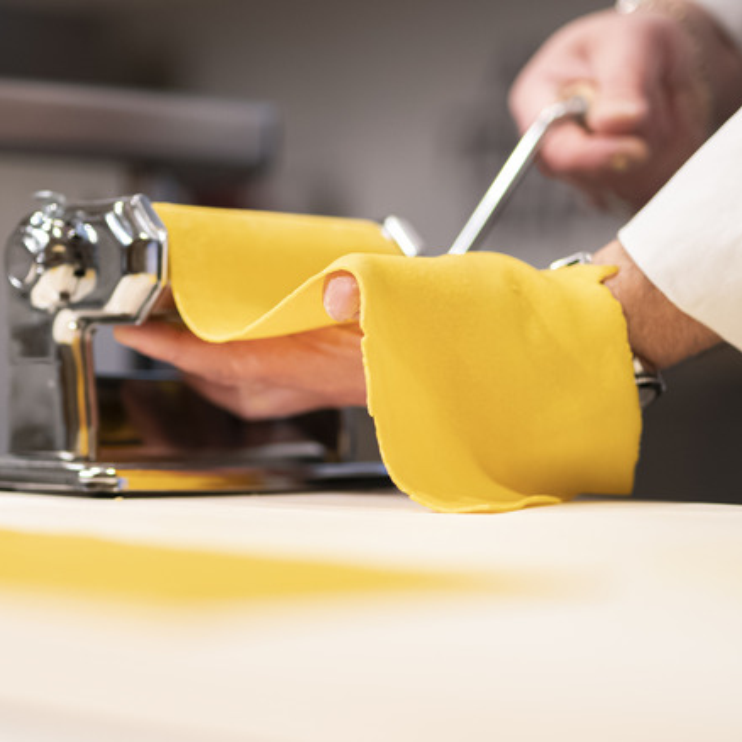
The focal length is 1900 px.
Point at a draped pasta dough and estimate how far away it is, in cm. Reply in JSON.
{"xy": [437, 353], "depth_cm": 81.2}
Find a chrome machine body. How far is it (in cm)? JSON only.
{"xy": [139, 397], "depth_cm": 96.6}
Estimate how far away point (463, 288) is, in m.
0.824
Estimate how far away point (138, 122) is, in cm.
142.2
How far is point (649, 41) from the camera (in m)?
1.144
